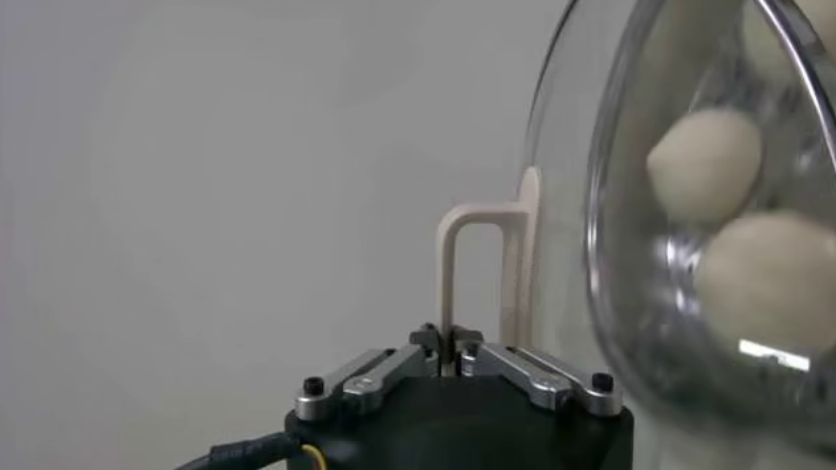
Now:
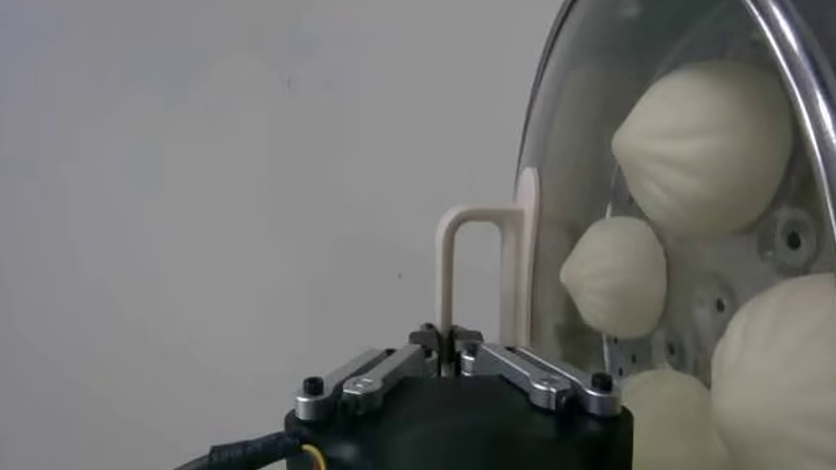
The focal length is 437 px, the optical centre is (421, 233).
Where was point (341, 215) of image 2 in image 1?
[406, 146]
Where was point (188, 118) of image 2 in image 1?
[274, 38]
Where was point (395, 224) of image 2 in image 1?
[457, 161]
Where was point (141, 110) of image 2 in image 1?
[231, 25]
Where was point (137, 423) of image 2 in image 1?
[173, 332]
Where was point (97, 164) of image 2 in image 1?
[180, 71]
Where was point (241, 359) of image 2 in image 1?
[288, 278]
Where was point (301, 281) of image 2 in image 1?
[358, 206]
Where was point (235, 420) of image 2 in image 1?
[271, 340]
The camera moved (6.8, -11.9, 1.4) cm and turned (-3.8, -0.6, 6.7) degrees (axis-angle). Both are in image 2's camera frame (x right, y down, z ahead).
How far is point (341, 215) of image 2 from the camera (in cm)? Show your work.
In image 1: (406, 146)
Lens distortion: small
Corrected for the turn = (406, 146) rotated by (3.8, 0.6, -6.7) degrees = (398, 118)
Disparity in y = 118 − 215 = -97 px
Pixels from centre = 118 − 233 = -115 px
Depth = (focal length × move down − pixels from centre × move ahead) / disparity = (437 × (-11.9) − (-115) × 1.4) / (-97) = (-5200.3 − (-161)) / (-97) = -5039.3 / (-97) = 52.0 cm
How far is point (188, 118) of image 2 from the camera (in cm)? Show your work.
In image 1: (274, 38)
Lens distortion: small
Corrected for the turn = (274, 38) rotated by (3.8, 0.6, -6.7) degrees = (251, 22)
Disparity in y = 22 − 118 = -96 px
Pixels from centre = 22 − 233 = -211 px
Depth = (focal length × move down − pixels from centre × move ahead) / disparity = (437 × (-11.9) − (-211) × 1.4) / (-96) = (-5200.3 − (-295.4)) / (-96) = -4904.9 / (-96) = 51.1 cm
